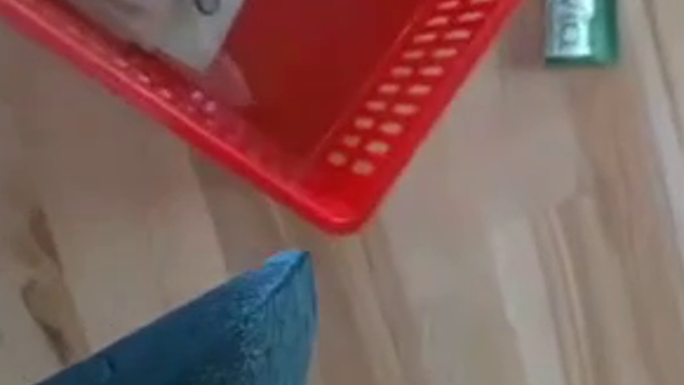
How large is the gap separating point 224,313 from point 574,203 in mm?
212

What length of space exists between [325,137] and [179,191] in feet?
0.16

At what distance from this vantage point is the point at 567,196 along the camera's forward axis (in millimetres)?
277

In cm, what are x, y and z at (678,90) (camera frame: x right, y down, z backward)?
(13.2, -4.0, -28.2)

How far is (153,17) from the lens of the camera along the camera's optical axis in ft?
0.79

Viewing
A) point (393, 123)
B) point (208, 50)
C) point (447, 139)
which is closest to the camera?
point (393, 123)

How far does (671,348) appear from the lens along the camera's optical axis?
0.29 m

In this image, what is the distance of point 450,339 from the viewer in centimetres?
27.2

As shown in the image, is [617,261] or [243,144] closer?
[243,144]

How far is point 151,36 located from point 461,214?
116 mm

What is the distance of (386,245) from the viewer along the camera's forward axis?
267mm

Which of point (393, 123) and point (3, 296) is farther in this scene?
point (3, 296)

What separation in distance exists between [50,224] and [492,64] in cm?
15.1

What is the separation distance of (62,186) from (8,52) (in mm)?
42

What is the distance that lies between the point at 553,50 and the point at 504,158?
0.04m

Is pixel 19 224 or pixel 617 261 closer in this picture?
pixel 19 224

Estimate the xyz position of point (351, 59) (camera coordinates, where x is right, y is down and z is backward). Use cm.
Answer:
(0.4, -4.5, -26.0)

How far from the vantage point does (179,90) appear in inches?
9.60

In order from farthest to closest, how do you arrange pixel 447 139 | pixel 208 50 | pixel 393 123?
pixel 447 139 > pixel 208 50 > pixel 393 123

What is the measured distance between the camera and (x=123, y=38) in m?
0.24

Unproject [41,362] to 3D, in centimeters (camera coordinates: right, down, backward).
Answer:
(-8.7, 5.0, -25.3)

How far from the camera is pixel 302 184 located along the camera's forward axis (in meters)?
0.23

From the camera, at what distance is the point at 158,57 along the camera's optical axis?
24.7cm
